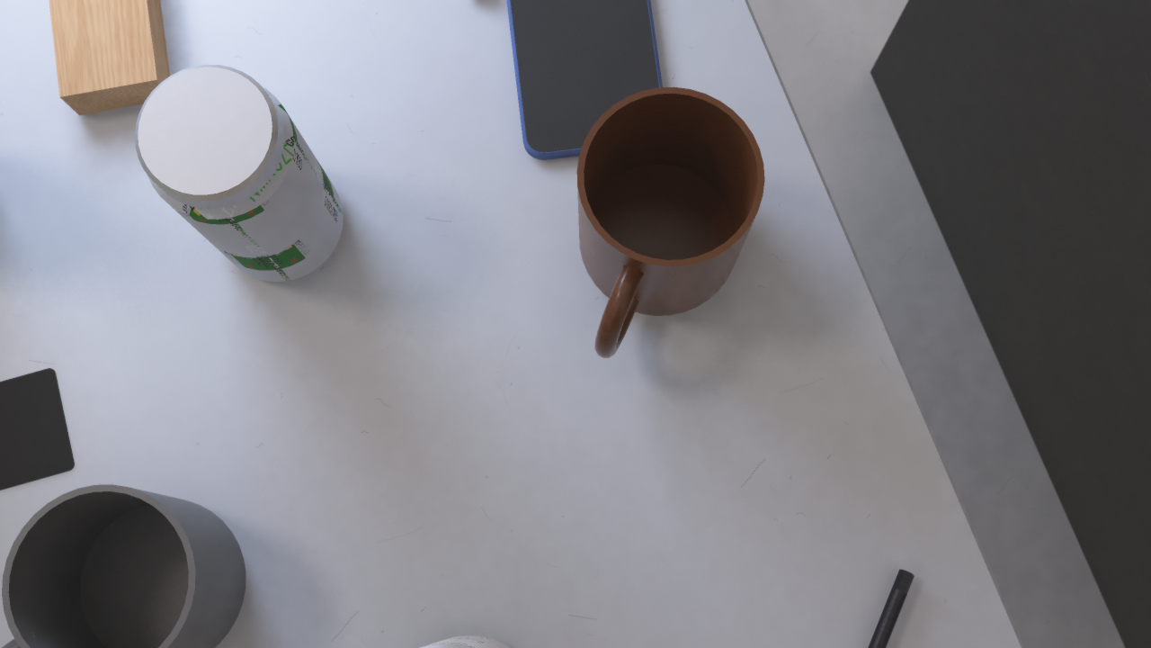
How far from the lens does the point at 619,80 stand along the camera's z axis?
68.4 centimetres

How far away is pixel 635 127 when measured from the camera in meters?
0.616

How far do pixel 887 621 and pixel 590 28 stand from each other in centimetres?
33.6

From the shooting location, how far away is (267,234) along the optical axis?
1.937 ft

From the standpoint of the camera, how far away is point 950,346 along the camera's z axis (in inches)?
59.82

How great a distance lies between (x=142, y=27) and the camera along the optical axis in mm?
674

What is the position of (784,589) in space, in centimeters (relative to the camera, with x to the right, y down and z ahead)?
(10.2, 13.0, 63.8)

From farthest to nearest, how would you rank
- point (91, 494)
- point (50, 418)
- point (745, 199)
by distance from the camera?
point (50, 418), point (745, 199), point (91, 494)

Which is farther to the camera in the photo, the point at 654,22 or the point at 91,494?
the point at 654,22

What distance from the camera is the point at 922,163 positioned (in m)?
1.527

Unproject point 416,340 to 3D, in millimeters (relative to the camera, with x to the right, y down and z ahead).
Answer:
(-81, 8, 666)

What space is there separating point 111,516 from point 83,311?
109mm

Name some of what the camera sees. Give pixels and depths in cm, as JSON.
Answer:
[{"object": "jar", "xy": [239, 172], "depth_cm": 53.8}]

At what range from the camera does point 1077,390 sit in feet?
4.358

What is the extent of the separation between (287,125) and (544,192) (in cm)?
16.1

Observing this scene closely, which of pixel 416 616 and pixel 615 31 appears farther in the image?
pixel 615 31

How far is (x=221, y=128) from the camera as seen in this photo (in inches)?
21.35

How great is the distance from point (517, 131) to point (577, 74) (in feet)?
0.143
